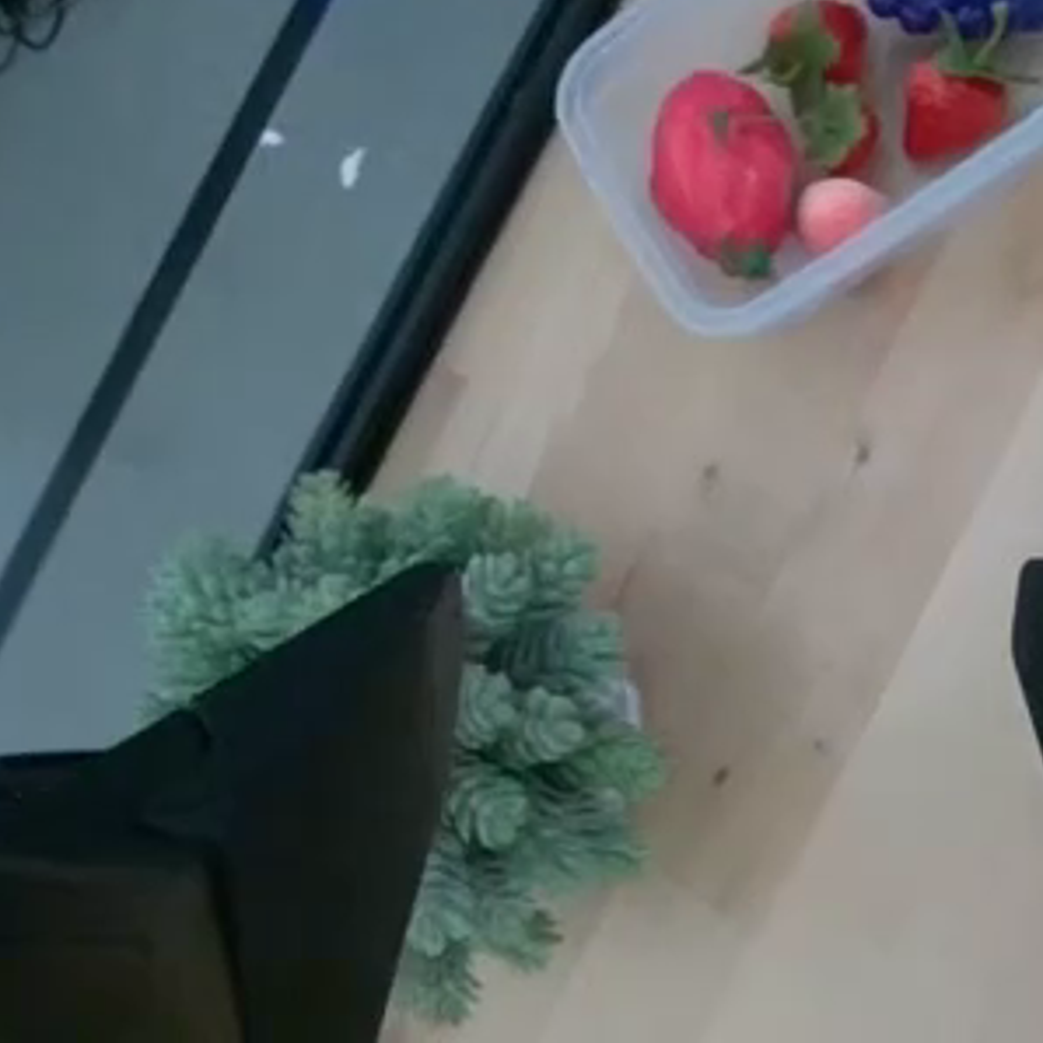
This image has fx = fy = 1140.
If I want to set a napkin beside the green plant near [554, 768] on the side facing the strawberry near [960, 82], which side of the green plant near [554, 768] is that in the image, left or right?
(A) left
(B) right
Answer: B
Seen through the front of a slide of this image, which side holds the red fruit near [726, 162], right or left?
(A) right
(B) left
Answer: A
Would nudging the red fruit near [726, 162] leftward in the camera's view give it more room from the strawberry near [960, 82]?
(A) yes
(B) no
Answer: A
If you scatter-plot the objects' pixel coordinates on matplotlib's default y-up axes without inverting them, which of the green plant near [554, 768] or the strawberry near [960, 82] is plotted lower?
(A) the green plant
(B) the strawberry
Answer: B
